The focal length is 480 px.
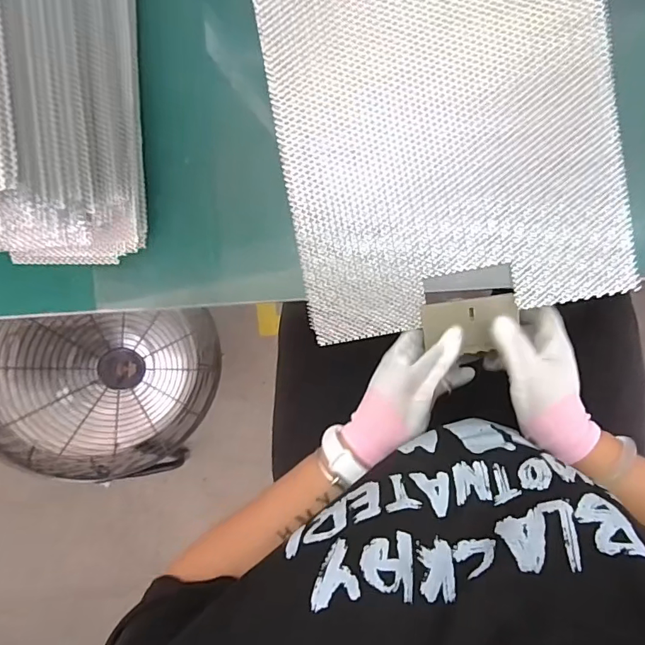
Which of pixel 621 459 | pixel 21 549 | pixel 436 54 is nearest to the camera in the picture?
pixel 621 459

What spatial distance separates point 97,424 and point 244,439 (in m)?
0.429

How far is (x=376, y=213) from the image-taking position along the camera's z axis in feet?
1.358

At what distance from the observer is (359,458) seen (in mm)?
375

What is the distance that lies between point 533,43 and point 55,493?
173.3 centimetres

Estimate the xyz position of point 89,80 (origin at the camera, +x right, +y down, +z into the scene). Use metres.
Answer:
(-0.167, -0.177, 0.411)

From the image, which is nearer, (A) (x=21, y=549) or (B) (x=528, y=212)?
(B) (x=528, y=212)

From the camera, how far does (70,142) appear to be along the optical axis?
1.229 feet

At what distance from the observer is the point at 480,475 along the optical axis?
30.8cm

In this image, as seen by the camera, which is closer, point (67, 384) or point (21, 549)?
point (67, 384)

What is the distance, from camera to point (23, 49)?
347mm

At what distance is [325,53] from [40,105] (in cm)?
21.3

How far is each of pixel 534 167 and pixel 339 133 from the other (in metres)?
0.165

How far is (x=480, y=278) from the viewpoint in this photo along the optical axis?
0.398 meters

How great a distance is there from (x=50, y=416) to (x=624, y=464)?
0.899 meters

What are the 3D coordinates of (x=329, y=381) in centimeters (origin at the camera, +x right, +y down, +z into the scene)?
(1.3, 6.9, 53.8)

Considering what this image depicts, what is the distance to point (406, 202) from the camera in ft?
1.342

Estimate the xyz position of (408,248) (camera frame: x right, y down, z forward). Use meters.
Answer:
(0.077, -0.062, 0.409)

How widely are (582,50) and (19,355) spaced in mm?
925

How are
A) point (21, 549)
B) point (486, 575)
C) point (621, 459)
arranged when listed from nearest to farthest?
point (486, 575) → point (621, 459) → point (21, 549)

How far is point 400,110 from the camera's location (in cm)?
41.6

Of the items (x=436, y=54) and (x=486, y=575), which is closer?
(x=486, y=575)

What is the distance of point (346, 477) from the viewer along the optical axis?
1.229 feet
